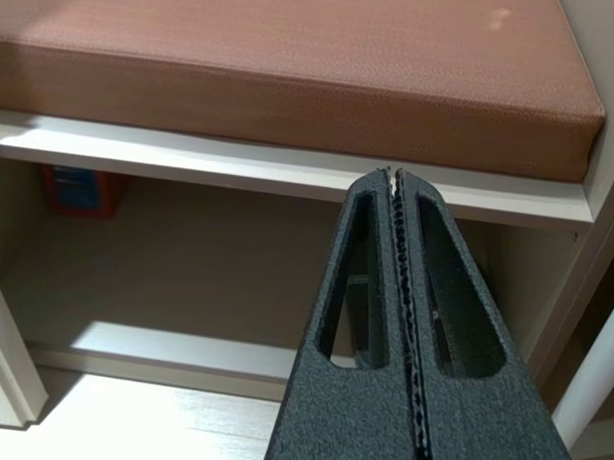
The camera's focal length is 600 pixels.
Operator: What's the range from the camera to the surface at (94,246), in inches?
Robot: 39.7
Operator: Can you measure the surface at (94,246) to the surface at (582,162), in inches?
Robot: 29.8
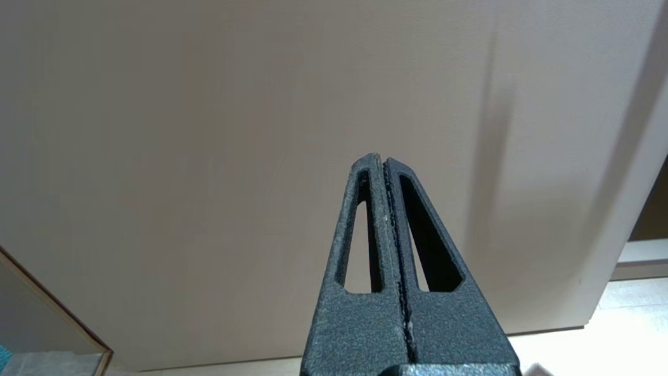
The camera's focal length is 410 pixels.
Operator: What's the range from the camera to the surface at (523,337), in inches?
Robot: 31.7
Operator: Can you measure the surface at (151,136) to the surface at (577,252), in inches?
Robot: 25.5
